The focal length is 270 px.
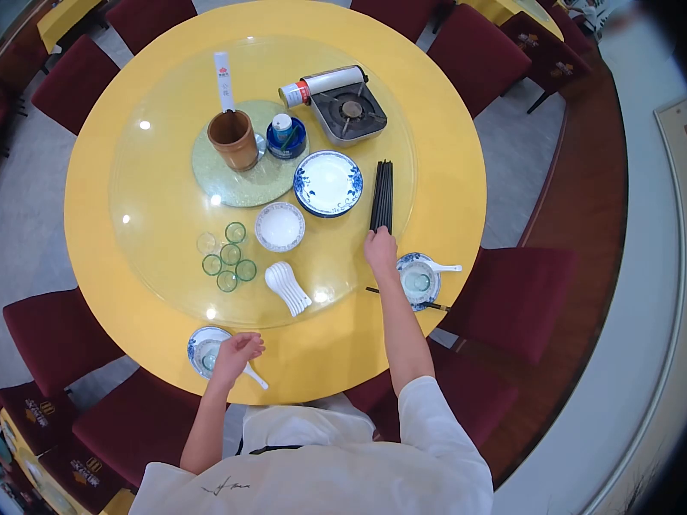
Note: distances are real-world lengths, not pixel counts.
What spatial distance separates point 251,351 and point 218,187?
1.433 ft

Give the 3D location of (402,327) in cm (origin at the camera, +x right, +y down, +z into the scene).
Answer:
(10.6, 12.4, 45.1)

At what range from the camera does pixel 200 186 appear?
2.074ft

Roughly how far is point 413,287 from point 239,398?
590 millimetres

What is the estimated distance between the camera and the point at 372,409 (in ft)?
3.38

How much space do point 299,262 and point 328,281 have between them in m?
0.09

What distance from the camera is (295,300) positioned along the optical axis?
2.098 feet

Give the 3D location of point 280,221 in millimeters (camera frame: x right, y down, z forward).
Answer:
(-139, -79, 574)

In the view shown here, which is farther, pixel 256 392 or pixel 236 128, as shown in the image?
pixel 256 392

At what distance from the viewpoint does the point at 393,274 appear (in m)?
0.53

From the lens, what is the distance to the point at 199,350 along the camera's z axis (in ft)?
1.93

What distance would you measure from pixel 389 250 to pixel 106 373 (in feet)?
6.47

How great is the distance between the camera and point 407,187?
2.410 ft

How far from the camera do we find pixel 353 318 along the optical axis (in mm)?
695

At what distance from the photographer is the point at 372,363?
0.72 metres

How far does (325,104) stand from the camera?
0.61m

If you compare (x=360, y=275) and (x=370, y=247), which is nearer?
(x=370, y=247)

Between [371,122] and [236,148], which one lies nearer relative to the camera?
[236,148]

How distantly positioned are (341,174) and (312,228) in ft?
0.53

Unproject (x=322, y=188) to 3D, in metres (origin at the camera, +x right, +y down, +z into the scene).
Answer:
(-0.048, -0.165, 0.615)

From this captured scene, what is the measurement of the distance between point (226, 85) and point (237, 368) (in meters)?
0.57
